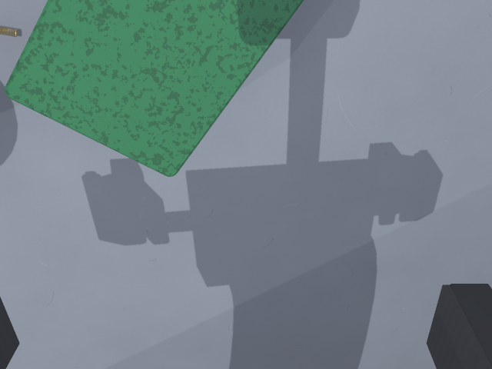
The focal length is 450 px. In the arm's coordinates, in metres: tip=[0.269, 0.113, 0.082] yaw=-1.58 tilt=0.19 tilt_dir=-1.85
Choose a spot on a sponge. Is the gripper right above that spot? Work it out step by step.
Sponge: pixel (144, 69)
Going straight down, the gripper lands at: (189, 117)
Error right in the image ≈ -0.014 m
Error up in the image ≈ 0.036 m
Image right, in the arm's axes = (cos(yaw), sin(yaw)) = (cos(-1.58), sin(-1.58)) = (-0.009, -1.000)
Image up, in the arm's axes = (-sin(yaw), cos(yaw)) = (1.000, -0.009)
Move = error right × image right + error up × image up = -0.014 × (-0.009, -1.000) + 0.036 × (1.000, -0.009) = (0.036, 0.014) m
New position = tip + move = (0.269, 0.113) + (0.036, 0.014) = (0.305, 0.127) m
Distance to move = √(0.036² + 0.014²) = 0.039 m
Lined up (within 0.02 m)? 0.039 ≥ 0.02, so no
